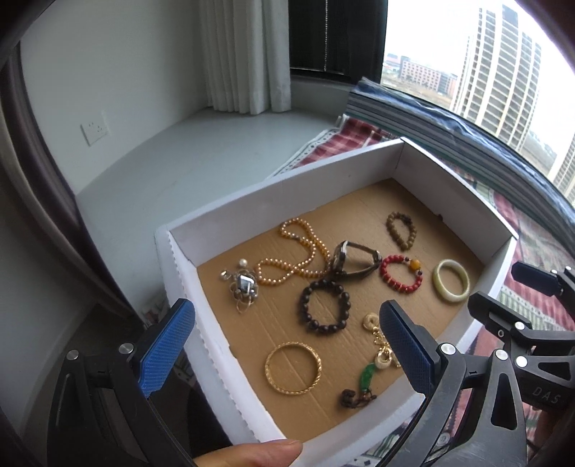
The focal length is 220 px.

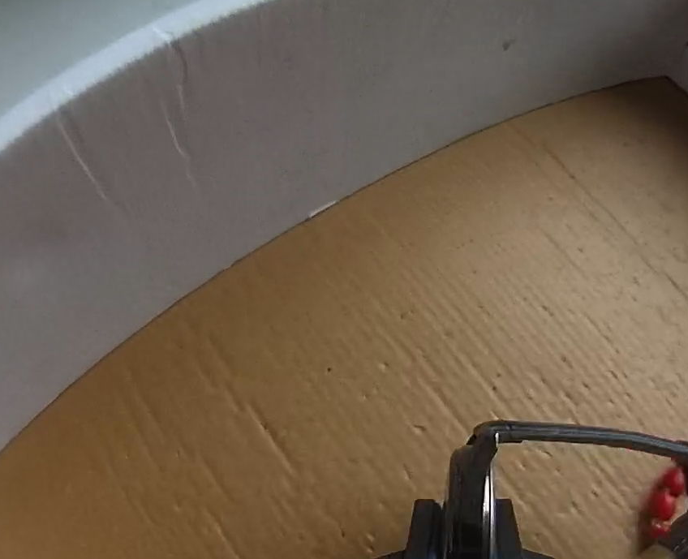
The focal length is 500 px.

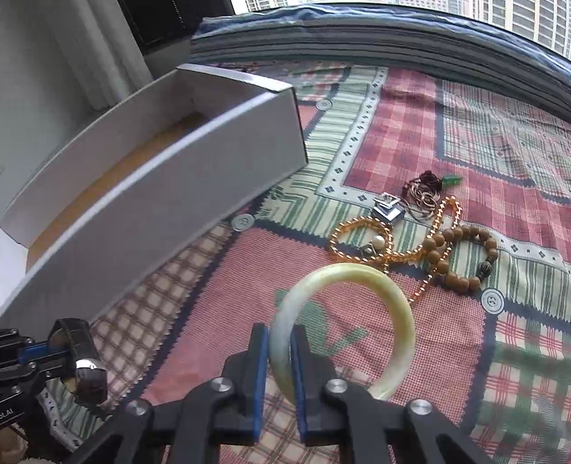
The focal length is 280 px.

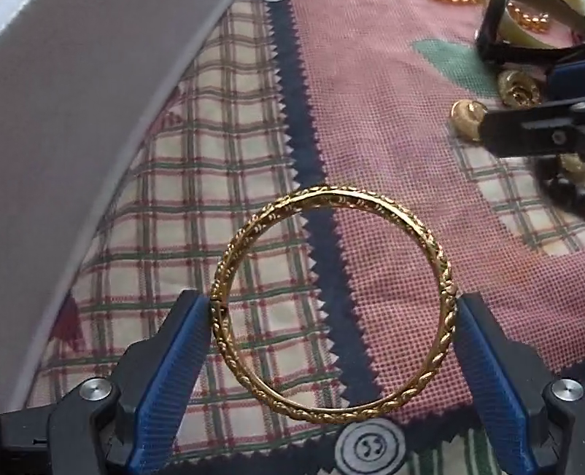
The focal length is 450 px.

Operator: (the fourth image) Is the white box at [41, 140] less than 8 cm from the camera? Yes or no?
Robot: no
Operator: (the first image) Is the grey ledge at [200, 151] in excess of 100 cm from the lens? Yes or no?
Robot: no
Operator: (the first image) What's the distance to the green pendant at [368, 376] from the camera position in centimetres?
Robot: 21.9 cm
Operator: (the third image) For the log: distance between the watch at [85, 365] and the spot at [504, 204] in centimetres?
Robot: 38.5 cm
